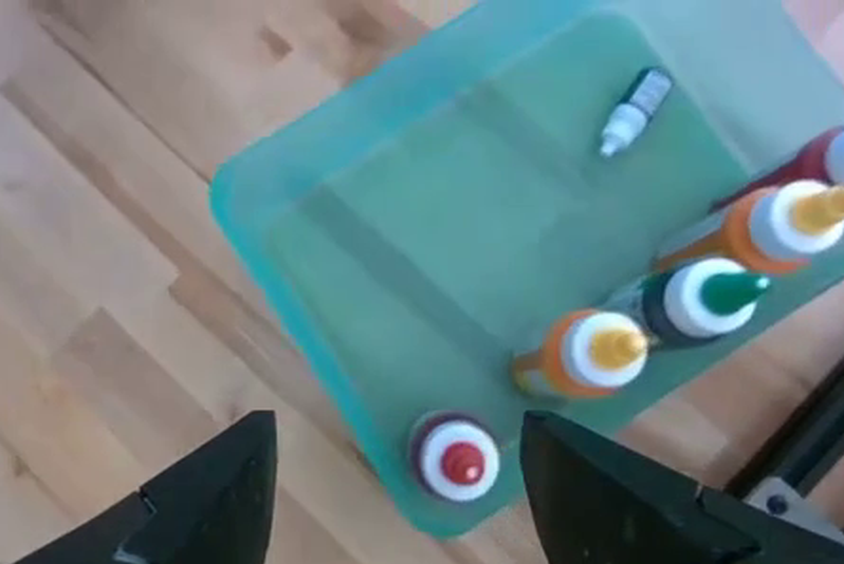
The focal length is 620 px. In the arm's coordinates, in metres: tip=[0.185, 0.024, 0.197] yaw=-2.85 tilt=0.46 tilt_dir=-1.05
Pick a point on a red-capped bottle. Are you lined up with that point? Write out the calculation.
Red-capped bottle: at (461, 456)
Spot straight below the gripper: (419, 409)
Offset right in the picture ~ 0.016 m
Offset up in the picture ~ -0.014 m
Picture right, in the arm's axes = (cos(yaw), sin(yaw)) = (cos(-2.85), sin(-2.85)) = (-0.958, -0.287)
Picture up, in the arm's axes = (-sin(yaw), cos(yaw)) = (0.287, -0.958)
Move = offset right * picture right + offset up * picture up = 0.016 * (-0.958, -0.287) + (-0.014) * (0.287, -0.958) = (-0.019, 0.009) m
Goal = tip + move = (0.185, 0.024) + (-0.019, 0.009) = (0.166, 0.033) m
Distance to move = sqrt((-0.019)**2 + 0.009**2) = 0.021 m
Lined up (within 0.02 m)? 0.021 >= 0.02, so no
